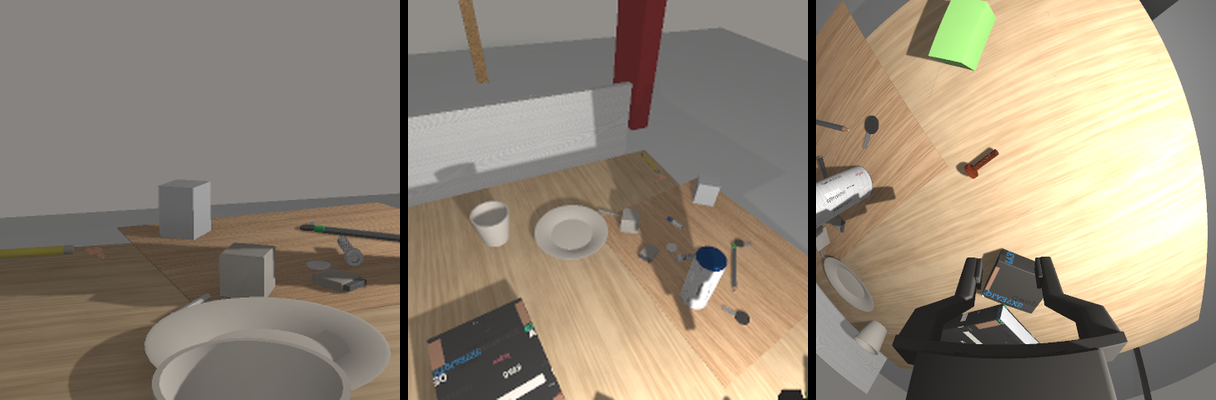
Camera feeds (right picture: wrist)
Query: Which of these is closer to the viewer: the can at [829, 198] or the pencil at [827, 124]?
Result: can
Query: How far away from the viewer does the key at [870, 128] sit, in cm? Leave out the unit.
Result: 25.5
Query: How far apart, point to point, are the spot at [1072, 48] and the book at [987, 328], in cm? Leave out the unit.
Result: 42.4
